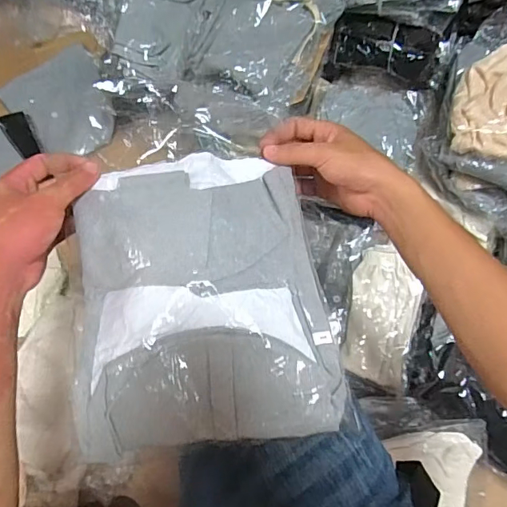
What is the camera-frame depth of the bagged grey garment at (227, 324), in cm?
40.9
